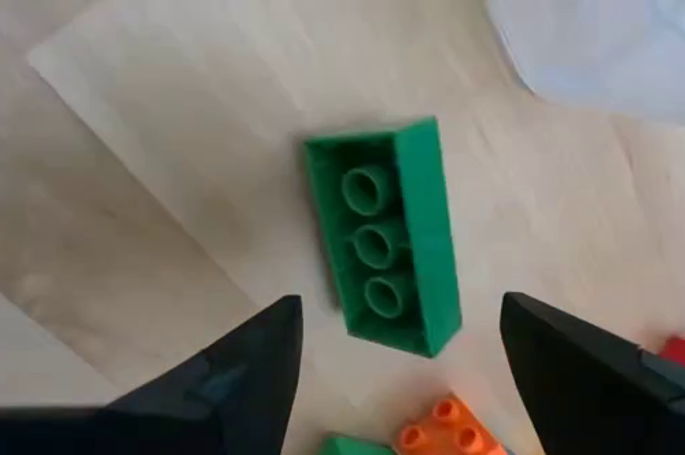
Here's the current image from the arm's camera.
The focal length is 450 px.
From this photo, how wide is the green block seen at x=375, y=169? Roughly is fine. Answer: 0.04 metres
Compute the depth of the green block seen at x=375, y=169 in camera coordinates. Roughly is fine. Answer: 0.11 metres
